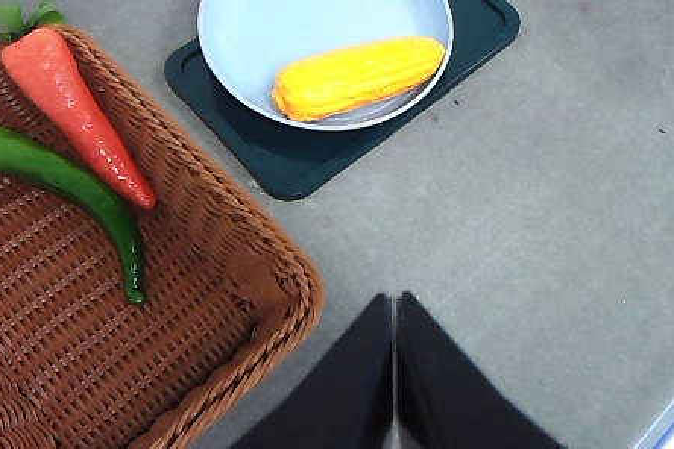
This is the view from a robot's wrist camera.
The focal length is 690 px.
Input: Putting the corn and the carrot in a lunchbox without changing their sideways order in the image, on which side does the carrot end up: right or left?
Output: left
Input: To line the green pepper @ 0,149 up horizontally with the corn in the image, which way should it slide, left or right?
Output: right
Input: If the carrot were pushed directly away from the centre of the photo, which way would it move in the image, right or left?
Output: left
